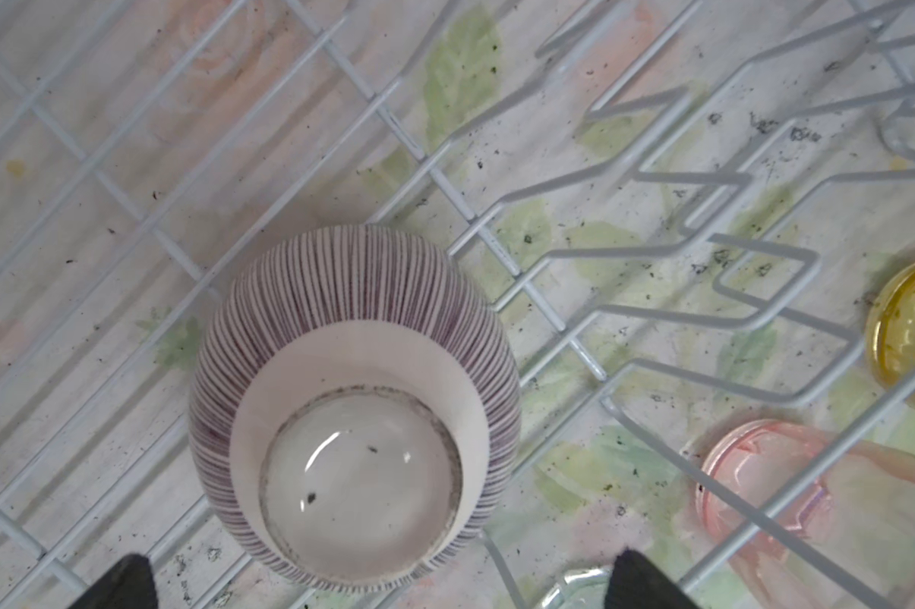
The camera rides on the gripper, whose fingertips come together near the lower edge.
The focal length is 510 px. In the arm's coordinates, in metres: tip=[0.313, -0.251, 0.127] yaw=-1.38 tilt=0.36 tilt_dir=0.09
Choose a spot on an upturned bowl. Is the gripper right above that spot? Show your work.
Upturned bowl: pixel (351, 400)
Where the gripper would land: (374, 496)
Error right in the image ≈ -0.005 m
Error up in the image ≈ 0.024 m
Image right, in the arm's axes = (cos(yaw), sin(yaw)) = (cos(-1.38), sin(-1.38)) = (0.190, -0.982)
Image up, in the arm's axes = (-sin(yaw), cos(yaw)) = (0.982, 0.190)
Move = error right * image right + error up * image up = -0.005 * (0.190, -0.982) + 0.024 * (0.982, 0.190) = (0.023, 0.009) m
Target = tip + move = (0.313, -0.251) + (0.023, 0.009) = (0.336, -0.242) m
Length of the move = sqrt(0.023^2 + 0.009^2) = 0.025 m
Lined up (within 0.02 m)? 0.025 >= 0.02, so no
